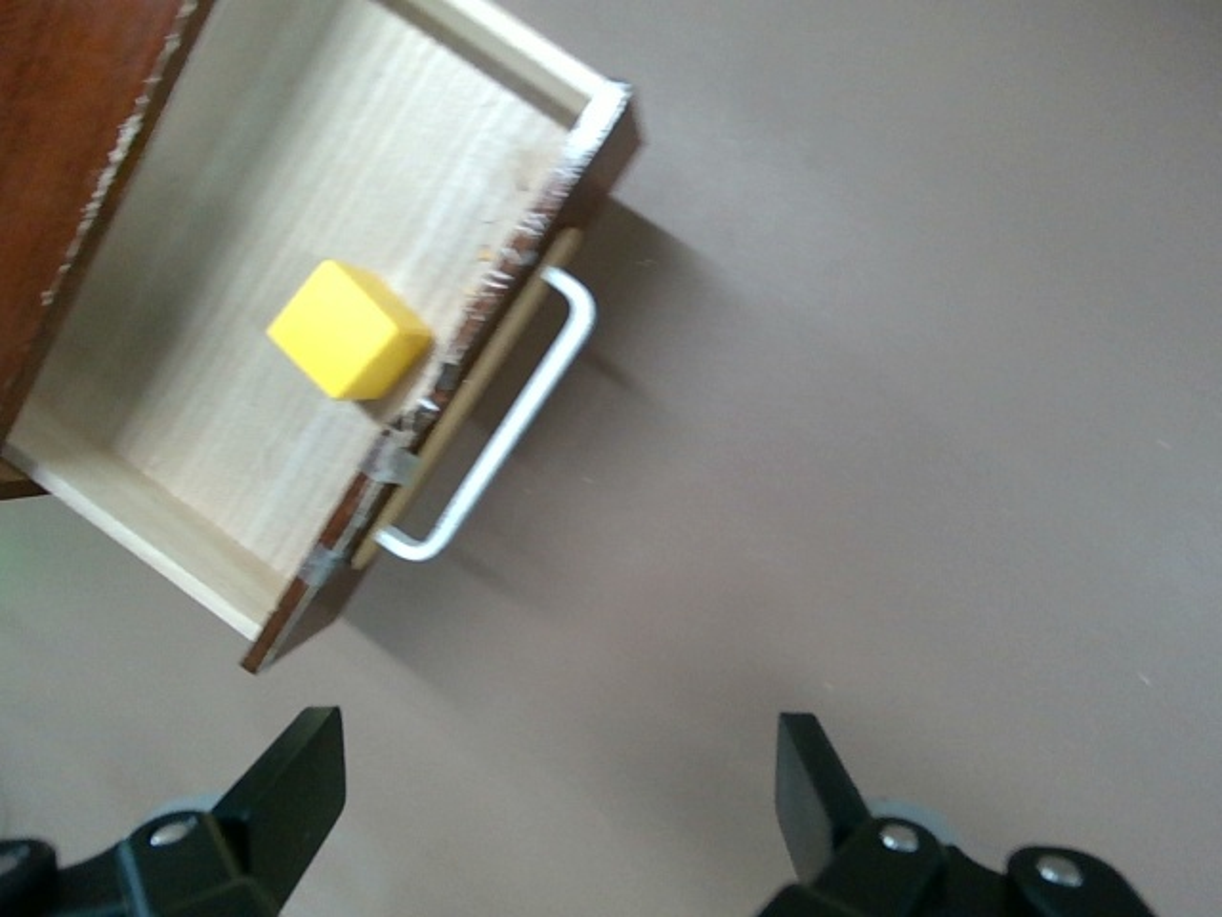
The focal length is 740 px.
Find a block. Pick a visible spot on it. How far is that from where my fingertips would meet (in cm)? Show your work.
Where the fingertips would meet: at (567, 730), depth ≈ 16.4 cm
Block: at (348, 333), depth ≈ 35.2 cm
Ahead = object depth − fingertip depth = 35.2 − 16.4 = 18.8 cm
Right of the fingertips ≈ -11.7 cm
Down from the fingertips ≈ -12.1 cm
Straight-line distance = √(ahead² + right² + down²) = √(18.8² + (-11.7)² + (-12.1)²) = 25.2 cm
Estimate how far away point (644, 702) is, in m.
0.51
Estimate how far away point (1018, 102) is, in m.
0.43
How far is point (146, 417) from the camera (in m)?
0.42
